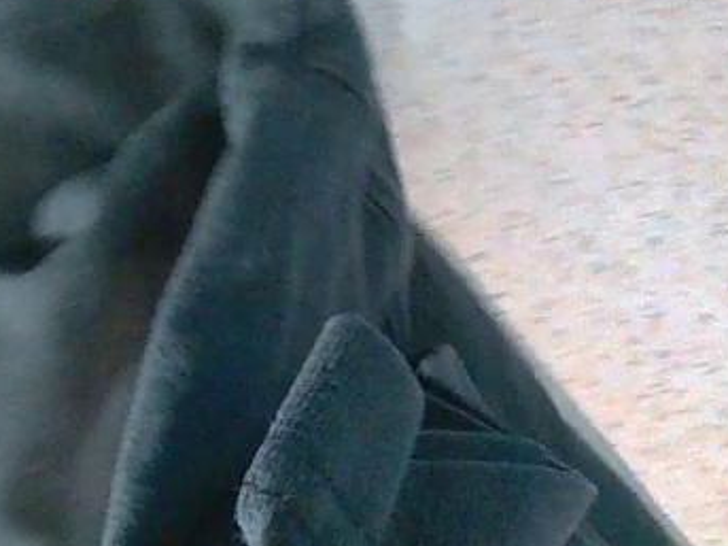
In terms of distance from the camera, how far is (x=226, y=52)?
0.725 feet

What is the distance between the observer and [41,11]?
0.669 feet

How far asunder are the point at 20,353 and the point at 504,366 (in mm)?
151

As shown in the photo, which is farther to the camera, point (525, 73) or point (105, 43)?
point (525, 73)

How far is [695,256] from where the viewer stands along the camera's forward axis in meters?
0.305

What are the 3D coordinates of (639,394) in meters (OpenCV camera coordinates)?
(0.095, 0.042, 0.295)

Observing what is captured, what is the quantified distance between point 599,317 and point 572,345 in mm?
14

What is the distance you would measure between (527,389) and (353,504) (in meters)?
0.179

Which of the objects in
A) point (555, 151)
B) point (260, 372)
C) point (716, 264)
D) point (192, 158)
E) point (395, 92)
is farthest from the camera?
point (716, 264)

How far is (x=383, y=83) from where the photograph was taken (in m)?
0.255

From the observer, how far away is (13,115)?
0.658 feet

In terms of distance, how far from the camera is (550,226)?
0.918ft

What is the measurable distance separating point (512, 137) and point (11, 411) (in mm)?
175

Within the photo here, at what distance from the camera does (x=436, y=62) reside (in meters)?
0.263

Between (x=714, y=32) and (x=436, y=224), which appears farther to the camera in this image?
(x=714, y=32)

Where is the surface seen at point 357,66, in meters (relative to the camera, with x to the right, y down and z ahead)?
(-0.002, -0.058, 0.236)

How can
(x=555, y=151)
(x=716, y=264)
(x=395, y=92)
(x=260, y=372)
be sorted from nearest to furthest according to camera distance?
1. (x=260, y=372)
2. (x=395, y=92)
3. (x=555, y=151)
4. (x=716, y=264)

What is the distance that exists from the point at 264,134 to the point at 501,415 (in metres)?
0.122

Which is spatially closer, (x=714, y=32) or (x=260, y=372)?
(x=260, y=372)

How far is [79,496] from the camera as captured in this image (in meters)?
0.194

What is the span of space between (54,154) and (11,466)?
7.8cm

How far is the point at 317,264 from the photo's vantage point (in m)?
0.200

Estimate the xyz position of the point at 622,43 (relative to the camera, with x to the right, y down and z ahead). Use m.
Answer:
(0.087, -0.077, 0.293)
